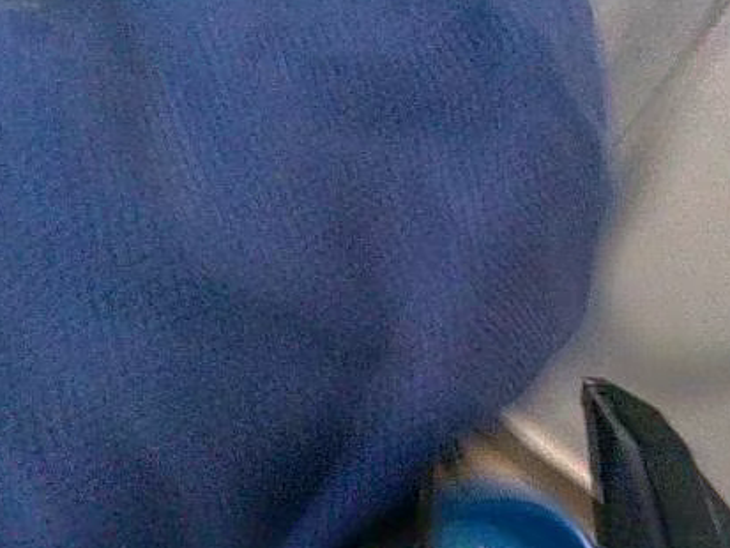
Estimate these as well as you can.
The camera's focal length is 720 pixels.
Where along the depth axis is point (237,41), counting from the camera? 0.09 m
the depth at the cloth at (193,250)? 0.08 m
